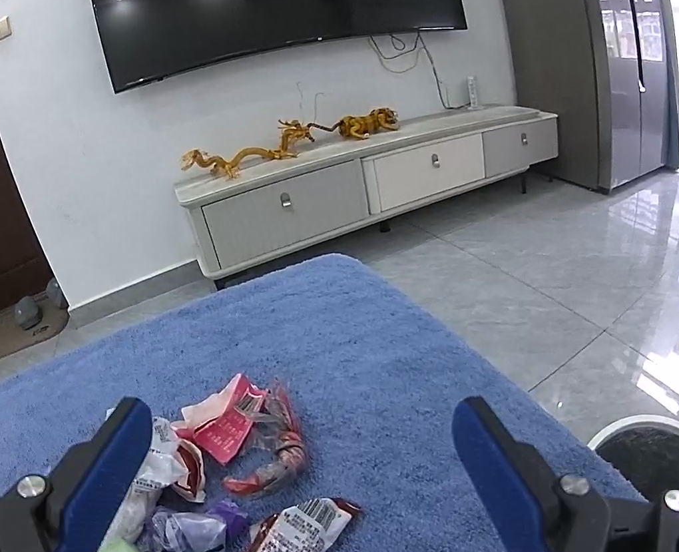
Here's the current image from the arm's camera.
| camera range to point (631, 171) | 1.73 m |
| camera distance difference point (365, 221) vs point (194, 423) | 1.24 m |
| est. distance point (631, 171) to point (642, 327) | 1.28 m |
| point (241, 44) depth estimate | 1.27 m |
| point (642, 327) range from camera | 0.92 m |
